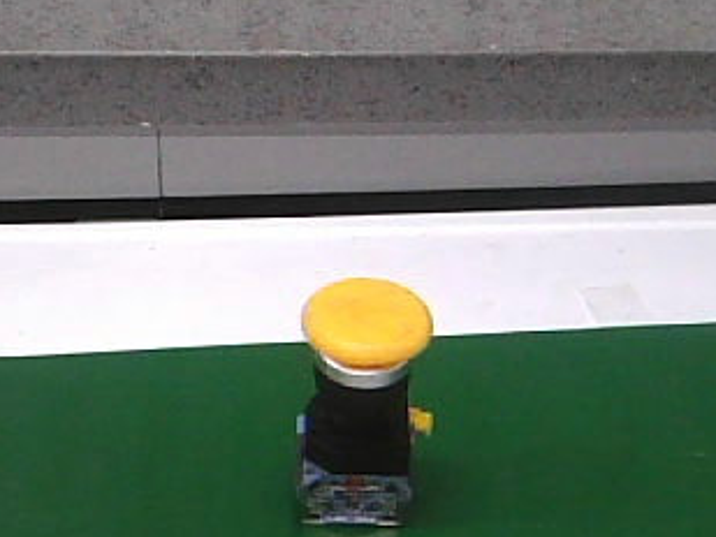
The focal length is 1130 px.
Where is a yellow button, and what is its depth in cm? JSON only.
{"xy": [364, 320], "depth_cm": 31.4}
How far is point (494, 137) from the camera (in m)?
0.607
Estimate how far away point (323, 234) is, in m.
0.607
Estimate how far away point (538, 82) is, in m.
0.577
